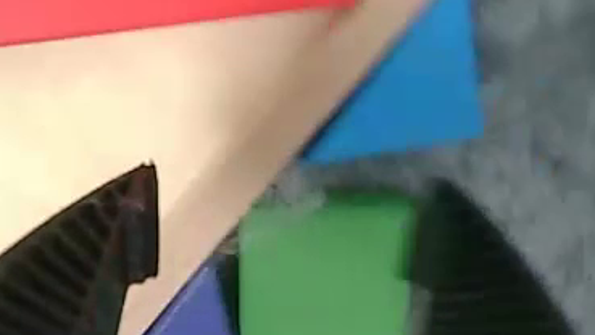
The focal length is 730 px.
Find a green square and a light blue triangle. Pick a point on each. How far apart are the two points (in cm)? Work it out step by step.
Green square: pixel (321, 276), depth: about 14.9 cm
Light blue triangle: pixel (410, 82), depth: about 13.3 cm
Difference in the image plane: about 4.2 cm
Depth difference = 14.9 - 13.3 = 1.6 cm
Straight-line distance = sqrt(difference in the image plane^2 + depth difference^2) = sqrt(4.2^2 + 1.6^2) = 4.5 cm
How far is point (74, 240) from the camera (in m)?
0.107
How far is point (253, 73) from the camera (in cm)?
13.8
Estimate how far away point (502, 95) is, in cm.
14.1
